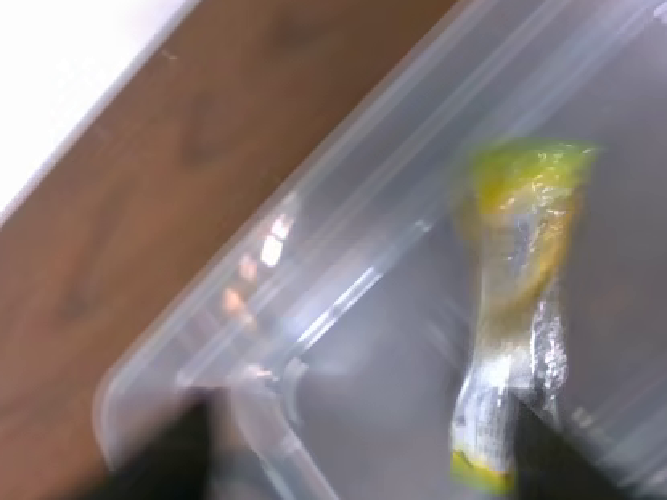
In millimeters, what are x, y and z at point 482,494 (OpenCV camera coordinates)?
(66, 108, 228)

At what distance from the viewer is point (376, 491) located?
9.73 inches

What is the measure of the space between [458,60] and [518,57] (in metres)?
0.03

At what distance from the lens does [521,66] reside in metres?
0.25

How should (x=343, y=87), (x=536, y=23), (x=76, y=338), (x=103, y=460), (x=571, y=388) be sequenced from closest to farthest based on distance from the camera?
(x=571, y=388), (x=536, y=23), (x=343, y=87), (x=103, y=460), (x=76, y=338)

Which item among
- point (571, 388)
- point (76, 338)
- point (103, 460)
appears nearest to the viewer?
point (571, 388)

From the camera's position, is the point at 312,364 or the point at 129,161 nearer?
the point at 312,364

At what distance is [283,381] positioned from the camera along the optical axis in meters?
0.28

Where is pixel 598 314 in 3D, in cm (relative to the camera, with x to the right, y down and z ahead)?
(11.5, 2.8, 22.1)

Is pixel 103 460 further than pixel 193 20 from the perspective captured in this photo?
No

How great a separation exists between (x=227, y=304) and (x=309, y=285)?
0.05m

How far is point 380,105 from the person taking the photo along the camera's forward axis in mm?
288

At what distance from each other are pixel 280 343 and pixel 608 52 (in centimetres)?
21.7

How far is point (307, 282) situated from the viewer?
28.3 centimetres

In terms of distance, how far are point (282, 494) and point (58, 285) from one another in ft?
0.71

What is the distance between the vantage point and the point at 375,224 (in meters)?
0.27

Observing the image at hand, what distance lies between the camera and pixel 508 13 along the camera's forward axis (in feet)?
0.86

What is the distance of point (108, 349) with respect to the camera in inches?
13.29

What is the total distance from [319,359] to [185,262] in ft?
0.36

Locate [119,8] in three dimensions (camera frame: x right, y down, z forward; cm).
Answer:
(-13.6, -15.4, 33.5)

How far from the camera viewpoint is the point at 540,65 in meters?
0.25

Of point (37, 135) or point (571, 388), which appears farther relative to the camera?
point (37, 135)

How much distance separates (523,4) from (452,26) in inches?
1.47
